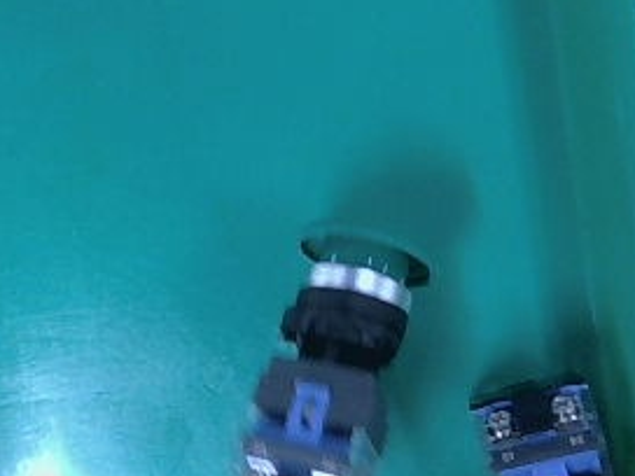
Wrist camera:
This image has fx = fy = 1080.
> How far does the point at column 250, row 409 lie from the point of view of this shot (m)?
Roughly 0.312 m from the viewpoint.
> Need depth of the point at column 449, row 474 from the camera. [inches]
It's 12.1 in away.
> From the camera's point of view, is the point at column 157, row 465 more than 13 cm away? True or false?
True
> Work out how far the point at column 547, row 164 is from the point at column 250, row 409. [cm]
Roughly 10.8 cm.
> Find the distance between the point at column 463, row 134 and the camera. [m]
Maybe 0.302 m.
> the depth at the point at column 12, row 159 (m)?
It's roughly 0.318 m from the lens.
